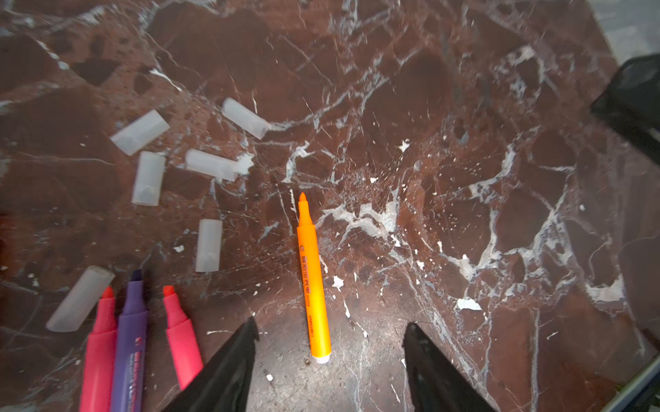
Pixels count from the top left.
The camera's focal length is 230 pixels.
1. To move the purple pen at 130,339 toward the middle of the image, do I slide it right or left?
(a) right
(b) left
a
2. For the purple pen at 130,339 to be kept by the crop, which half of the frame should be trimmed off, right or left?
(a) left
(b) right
b
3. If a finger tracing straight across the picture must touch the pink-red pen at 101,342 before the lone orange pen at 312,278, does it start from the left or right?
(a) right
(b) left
b
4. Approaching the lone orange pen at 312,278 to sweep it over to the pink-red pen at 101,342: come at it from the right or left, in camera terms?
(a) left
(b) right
b
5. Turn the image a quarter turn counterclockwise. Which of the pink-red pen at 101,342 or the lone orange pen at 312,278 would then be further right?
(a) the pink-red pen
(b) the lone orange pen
a
